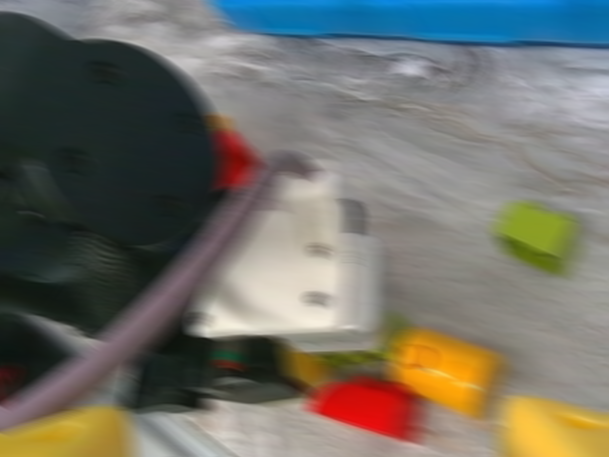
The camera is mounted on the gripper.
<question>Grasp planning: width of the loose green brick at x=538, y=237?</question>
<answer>1.6 inches.</answer>
